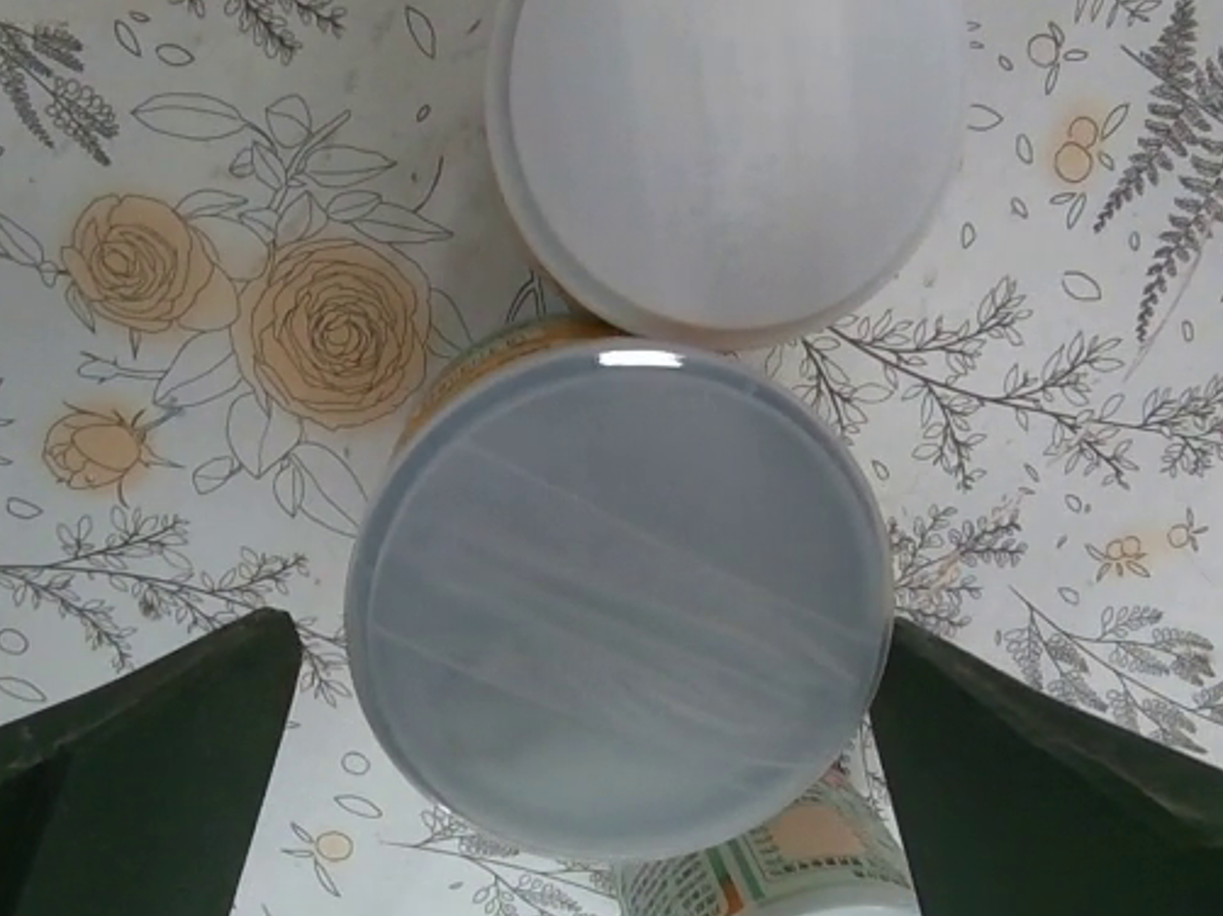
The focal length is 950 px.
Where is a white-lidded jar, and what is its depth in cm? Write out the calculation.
Position in the image: (724, 108)
Edges: (488, 135), (958, 135)
Span in the image = 958 - 488 = 470 px
True span ≈ 6.3 cm
Distance = focal length · true span / span in the image = 950 · 6.3 / 470 = 12.7 cm
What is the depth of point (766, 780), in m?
0.14
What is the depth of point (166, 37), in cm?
17.7
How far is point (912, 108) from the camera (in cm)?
12.5
